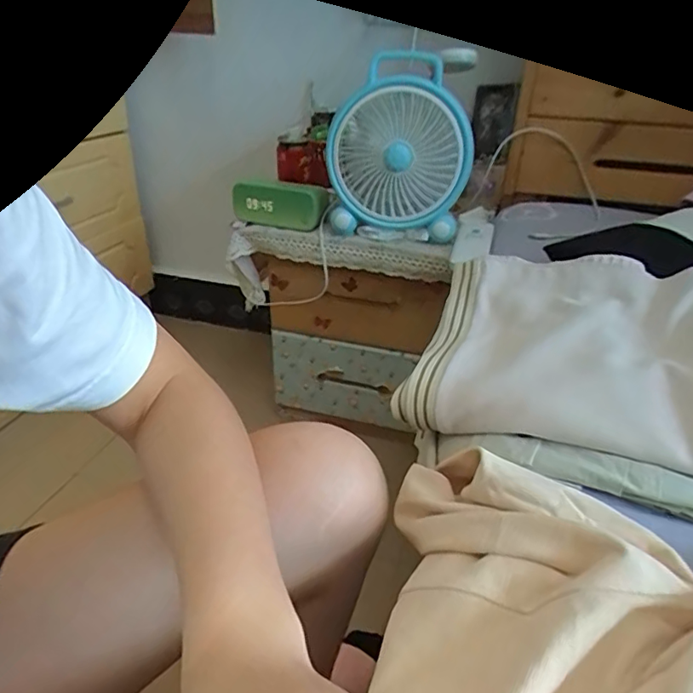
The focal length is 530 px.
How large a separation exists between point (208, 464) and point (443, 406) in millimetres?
208

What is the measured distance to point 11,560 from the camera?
1.153 ft

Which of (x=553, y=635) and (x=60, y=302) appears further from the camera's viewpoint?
(x=60, y=302)

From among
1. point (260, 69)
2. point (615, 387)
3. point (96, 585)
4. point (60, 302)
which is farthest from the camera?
point (260, 69)

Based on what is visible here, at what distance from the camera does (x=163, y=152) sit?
131.4cm

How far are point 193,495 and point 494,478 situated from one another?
18.2cm

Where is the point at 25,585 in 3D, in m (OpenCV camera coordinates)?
(-0.208, 0.154, 0.341)

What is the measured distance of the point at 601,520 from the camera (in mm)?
306

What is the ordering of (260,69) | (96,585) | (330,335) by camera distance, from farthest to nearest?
(260,69) → (330,335) → (96,585)

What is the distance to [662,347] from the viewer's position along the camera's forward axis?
0.421 m

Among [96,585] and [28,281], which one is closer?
[28,281]

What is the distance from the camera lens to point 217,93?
1225mm

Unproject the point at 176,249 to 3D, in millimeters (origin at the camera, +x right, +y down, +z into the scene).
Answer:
(-437, -249, 1357)

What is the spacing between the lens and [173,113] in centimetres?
128.8

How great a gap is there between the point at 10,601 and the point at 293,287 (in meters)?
0.629

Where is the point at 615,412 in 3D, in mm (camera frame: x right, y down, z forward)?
(184, 45, 361)

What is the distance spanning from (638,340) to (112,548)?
41.7 centimetres

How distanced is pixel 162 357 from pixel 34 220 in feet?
0.380

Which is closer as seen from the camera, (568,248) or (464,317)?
(464,317)

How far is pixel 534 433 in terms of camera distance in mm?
388

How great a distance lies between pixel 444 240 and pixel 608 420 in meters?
0.462

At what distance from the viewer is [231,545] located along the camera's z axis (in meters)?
0.236

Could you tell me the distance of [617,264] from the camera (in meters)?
0.514
